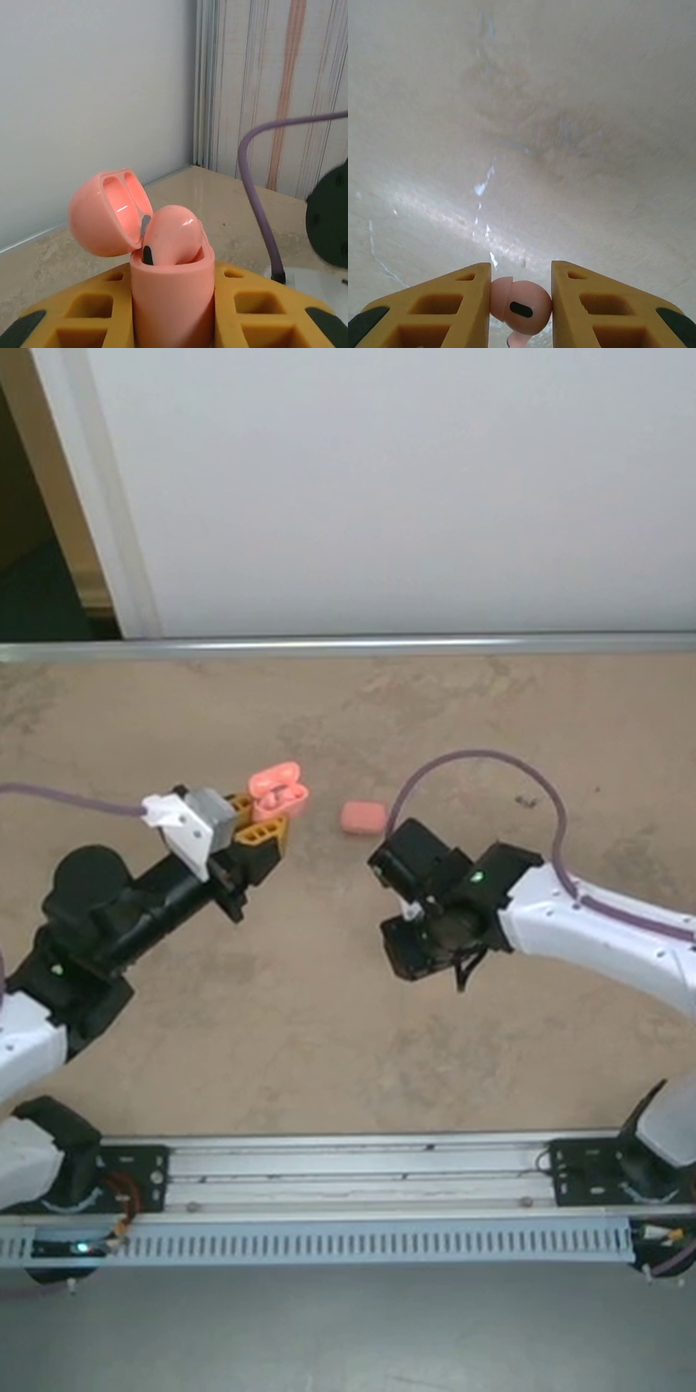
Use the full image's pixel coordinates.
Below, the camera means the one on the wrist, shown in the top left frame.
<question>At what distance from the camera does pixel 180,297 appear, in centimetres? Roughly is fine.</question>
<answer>Roughly 6 centimetres.</answer>
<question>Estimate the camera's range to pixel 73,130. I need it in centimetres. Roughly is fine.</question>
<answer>67 centimetres from the camera.</answer>
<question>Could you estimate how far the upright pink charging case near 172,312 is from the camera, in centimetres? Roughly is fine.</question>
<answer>I'd estimate 6 centimetres.</answer>
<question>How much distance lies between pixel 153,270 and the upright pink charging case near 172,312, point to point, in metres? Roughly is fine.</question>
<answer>Straight line: 0.01 metres.</answer>
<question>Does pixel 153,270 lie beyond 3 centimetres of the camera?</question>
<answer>Yep</answer>
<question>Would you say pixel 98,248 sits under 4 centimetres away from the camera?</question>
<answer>Nope</answer>
